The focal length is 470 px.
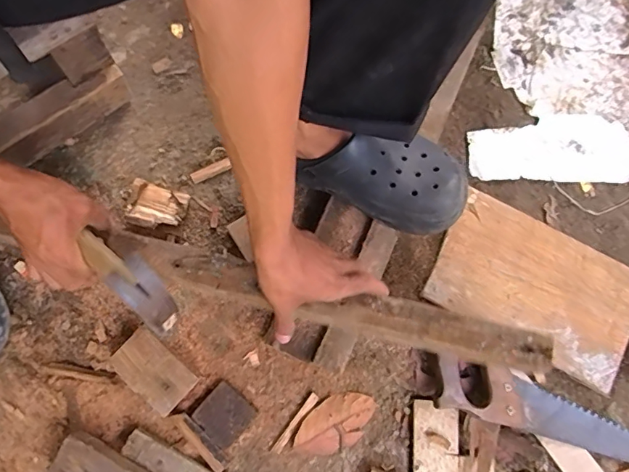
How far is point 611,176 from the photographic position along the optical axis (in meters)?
0.698

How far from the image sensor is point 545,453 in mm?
610

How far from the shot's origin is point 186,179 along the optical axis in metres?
0.644

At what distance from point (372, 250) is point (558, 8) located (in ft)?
1.654

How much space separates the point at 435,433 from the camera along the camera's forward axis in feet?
2.004

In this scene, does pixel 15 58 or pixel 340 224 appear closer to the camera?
pixel 15 58

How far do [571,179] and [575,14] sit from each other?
272 mm

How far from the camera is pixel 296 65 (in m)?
0.310

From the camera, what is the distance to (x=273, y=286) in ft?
1.482

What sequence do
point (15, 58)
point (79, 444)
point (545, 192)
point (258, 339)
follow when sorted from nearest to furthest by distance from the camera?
1. point (15, 58)
2. point (79, 444)
3. point (258, 339)
4. point (545, 192)

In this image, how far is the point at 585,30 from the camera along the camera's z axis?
0.750 metres

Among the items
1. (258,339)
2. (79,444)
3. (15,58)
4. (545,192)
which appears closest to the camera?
(15,58)

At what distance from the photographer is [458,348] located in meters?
0.508

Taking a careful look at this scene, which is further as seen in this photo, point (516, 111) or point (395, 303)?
point (516, 111)

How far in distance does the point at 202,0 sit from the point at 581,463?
671mm

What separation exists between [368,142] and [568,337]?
367 millimetres

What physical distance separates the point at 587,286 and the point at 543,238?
0.083 m

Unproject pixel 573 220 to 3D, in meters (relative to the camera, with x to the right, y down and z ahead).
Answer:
(0.365, -0.022, 0.690)

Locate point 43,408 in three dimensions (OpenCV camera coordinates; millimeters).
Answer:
(-338, 214, 568)

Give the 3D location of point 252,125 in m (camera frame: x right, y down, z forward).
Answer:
(-0.044, -0.078, 0.334)

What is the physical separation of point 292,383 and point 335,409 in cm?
6.4

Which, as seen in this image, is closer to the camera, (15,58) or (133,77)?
(15,58)

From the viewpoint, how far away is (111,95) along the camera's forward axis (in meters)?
0.615
